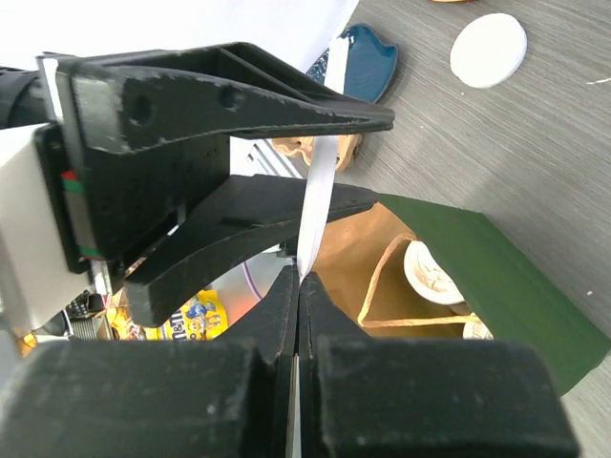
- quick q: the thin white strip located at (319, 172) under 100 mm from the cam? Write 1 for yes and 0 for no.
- 0
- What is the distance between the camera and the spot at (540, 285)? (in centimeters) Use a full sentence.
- The camera sees the spot at (540, 285) at a depth of 41.7 cm.
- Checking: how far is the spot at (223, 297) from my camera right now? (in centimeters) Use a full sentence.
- In this image, the depth of the spot at (223, 297) is roughly 95.4 cm.
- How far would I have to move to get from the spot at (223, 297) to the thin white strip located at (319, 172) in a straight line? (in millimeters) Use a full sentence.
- The distance from the spot at (223, 297) to the thin white strip located at (319, 172) is 858 mm.
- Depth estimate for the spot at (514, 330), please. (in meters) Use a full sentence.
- The spot at (514, 330) is at a depth of 0.269 m.
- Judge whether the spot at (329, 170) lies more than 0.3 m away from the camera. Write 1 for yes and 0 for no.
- 0
